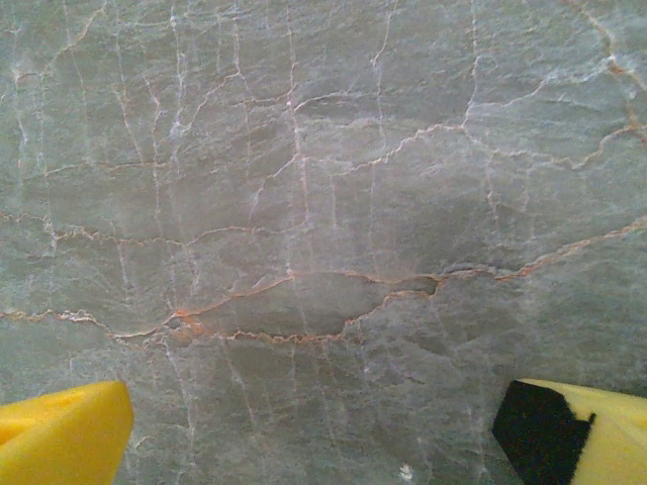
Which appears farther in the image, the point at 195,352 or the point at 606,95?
the point at 195,352

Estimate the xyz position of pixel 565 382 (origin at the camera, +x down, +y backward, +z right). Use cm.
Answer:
(3.0, -8.5, 5.3)

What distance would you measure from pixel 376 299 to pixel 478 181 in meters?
0.037

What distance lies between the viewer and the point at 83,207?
0.127m

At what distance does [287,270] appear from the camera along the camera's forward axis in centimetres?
10.6

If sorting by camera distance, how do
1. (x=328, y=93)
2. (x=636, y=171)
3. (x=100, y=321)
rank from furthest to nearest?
(x=100, y=321) > (x=328, y=93) > (x=636, y=171)

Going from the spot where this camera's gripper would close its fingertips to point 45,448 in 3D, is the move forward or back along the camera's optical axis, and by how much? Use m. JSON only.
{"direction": "back", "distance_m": 0.026}

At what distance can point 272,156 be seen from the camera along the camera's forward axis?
0.351 feet

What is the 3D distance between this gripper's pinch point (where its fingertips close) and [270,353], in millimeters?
20

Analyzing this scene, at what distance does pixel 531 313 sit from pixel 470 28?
0.219ft

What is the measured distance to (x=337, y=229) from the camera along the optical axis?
0.102 m

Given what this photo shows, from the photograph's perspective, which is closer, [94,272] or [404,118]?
[404,118]

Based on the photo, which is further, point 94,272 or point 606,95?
point 94,272

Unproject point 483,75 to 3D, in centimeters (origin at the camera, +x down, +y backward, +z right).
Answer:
(-3.9, -9.1, 3.8)

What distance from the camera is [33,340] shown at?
13.4 cm

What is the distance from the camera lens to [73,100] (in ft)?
0.422

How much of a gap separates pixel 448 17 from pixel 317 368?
0.092 metres

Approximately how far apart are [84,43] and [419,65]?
10.7 centimetres

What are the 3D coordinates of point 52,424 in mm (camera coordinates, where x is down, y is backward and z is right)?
(32, -70, -47)

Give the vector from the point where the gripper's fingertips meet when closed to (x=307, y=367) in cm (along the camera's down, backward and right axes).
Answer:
(-0.2, -1.1, -0.4)

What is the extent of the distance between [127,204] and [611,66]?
0.129 metres

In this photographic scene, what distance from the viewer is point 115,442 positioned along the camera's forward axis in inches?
3.48

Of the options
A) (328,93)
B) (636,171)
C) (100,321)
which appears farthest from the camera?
(100,321)

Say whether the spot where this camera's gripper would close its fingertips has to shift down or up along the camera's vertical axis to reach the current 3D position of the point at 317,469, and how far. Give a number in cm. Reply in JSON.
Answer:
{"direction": "down", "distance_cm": 2.4}

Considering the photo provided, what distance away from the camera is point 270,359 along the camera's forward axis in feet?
0.352

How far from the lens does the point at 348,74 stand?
10.0cm

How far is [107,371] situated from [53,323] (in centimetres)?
2.7
